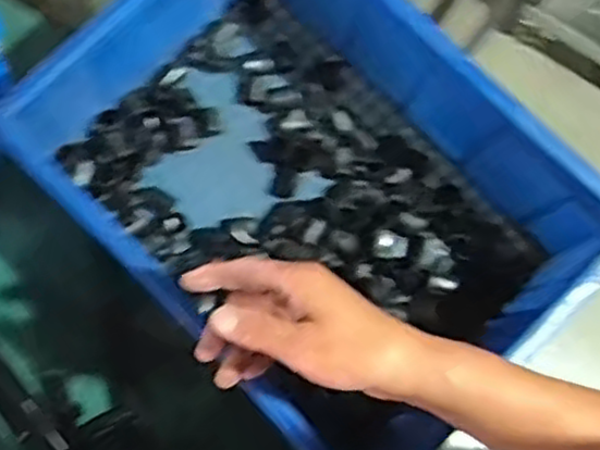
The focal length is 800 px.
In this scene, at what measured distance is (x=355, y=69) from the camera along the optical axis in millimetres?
786

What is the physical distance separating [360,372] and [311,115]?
34.2 centimetres

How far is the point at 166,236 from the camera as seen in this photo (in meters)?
0.72

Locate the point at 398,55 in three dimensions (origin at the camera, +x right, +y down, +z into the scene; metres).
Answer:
(0.082, -0.144, 0.711)

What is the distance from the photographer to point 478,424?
1.504 ft

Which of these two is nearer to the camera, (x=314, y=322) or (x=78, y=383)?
(x=314, y=322)

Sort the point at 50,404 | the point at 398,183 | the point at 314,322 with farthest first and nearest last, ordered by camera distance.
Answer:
1. the point at 398,183
2. the point at 50,404
3. the point at 314,322

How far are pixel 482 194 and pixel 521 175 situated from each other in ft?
0.26

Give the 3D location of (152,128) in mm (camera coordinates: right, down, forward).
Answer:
(-136, -88, 730)

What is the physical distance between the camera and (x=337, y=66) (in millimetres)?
759

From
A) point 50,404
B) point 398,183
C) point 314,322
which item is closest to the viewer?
point 314,322

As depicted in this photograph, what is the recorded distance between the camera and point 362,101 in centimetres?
76.7

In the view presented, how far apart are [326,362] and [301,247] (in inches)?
10.23

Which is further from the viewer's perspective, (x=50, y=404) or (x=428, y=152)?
(x=428, y=152)

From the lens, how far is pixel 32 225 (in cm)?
71.2

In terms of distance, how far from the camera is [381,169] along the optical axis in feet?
2.44

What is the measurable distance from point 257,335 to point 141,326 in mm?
286

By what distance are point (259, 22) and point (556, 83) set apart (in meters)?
1.09

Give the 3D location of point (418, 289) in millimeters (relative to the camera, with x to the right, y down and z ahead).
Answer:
(101, 58, 710)

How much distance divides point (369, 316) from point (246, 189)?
1.007ft

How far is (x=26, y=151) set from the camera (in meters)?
0.59

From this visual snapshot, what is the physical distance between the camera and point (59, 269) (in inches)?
27.94
